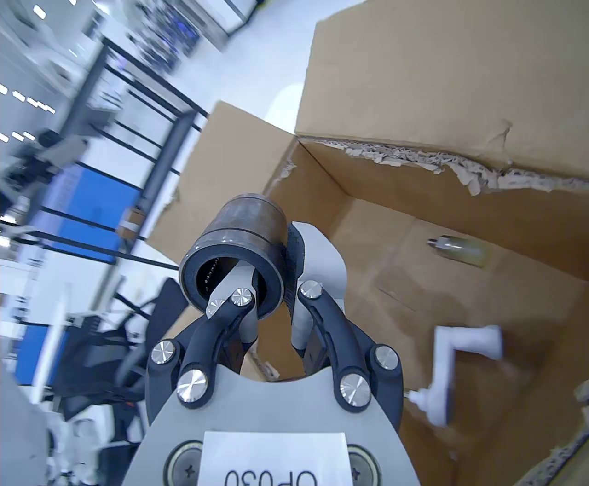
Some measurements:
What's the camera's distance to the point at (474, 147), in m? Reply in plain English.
The point at (474, 147) appears at a camera distance of 0.128 m.

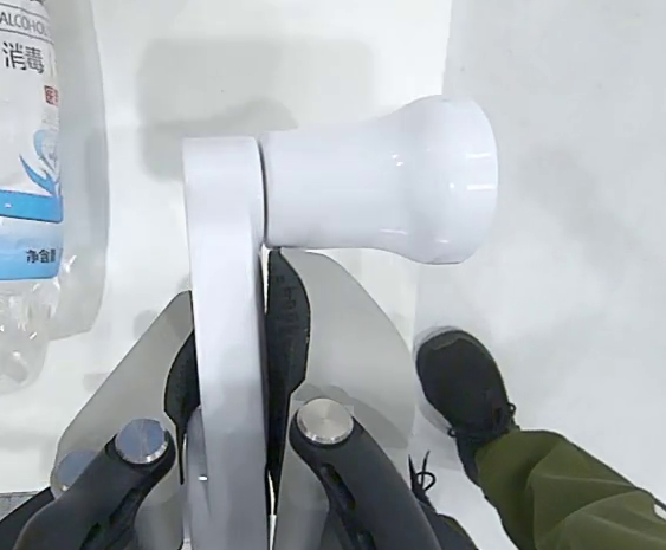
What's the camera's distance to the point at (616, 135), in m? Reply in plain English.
The point at (616, 135) appears at a camera distance of 0.846 m.

